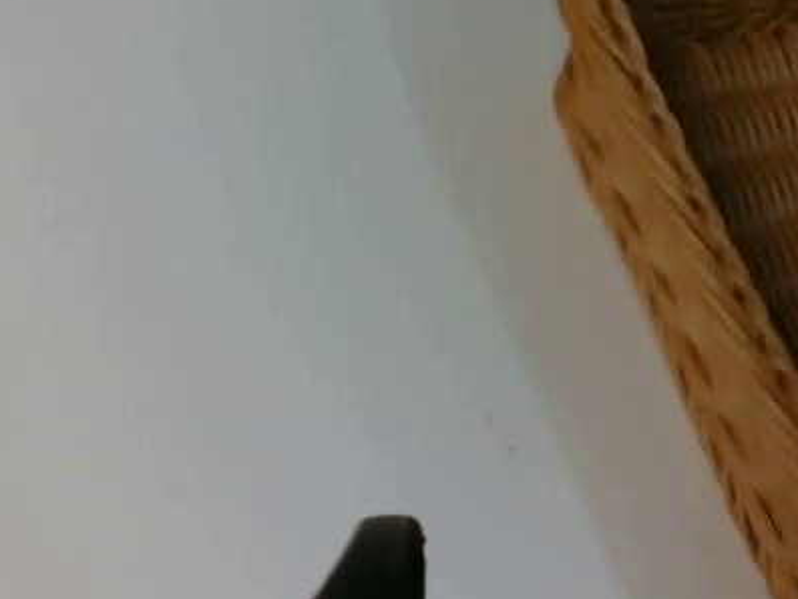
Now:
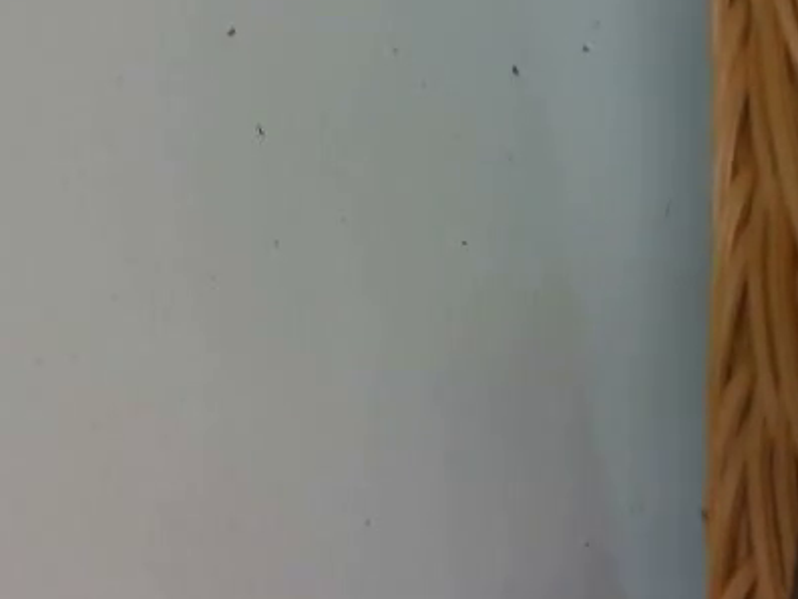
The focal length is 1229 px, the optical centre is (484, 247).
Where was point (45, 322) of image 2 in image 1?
[522, 209]
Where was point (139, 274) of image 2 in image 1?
[553, 178]
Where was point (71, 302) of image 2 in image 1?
[529, 198]
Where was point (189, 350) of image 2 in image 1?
[587, 206]
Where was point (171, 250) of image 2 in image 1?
[562, 163]
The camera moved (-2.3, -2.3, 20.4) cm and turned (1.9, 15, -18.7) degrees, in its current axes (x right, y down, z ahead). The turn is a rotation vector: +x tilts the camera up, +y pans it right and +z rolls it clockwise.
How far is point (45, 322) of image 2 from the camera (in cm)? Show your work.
In image 1: (522, 209)
Lens distortion: small
Corrected for the turn = (522, 209) rotated by (-1.9, -15, 18.7) degrees = (205, 210)
Shift in x = 205 - 45 = 160 px
Pixels from centre = 205 - 484 = -279 px
Depth = (focal length × move right - pixels from centre × move ahead) / shift = (1229 × (-2.3) - (-279) × 20.4) / 160 = (-2826.7 - (-5691.6)) / 160 = 2864.9 / 160 = 17.9 cm
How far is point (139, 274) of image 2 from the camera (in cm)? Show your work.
In image 1: (553, 178)
Lens distortion: small
Corrected for the turn = (553, 178) rotated by (-1.9, -15, 18.7) degrees = (246, 191)
Shift in x = 246 - 139 = 107 px
Pixels from centre = 246 - 484 = -238 px
Depth = (focal length × move right - pixels from centre × move ahead) / shift = (1229 × (-2.3) - (-238) × 20.4) / 107 = (-2826.7 - (-4855.2)) / 107 = 2028.5 / 107 = 19.0 cm
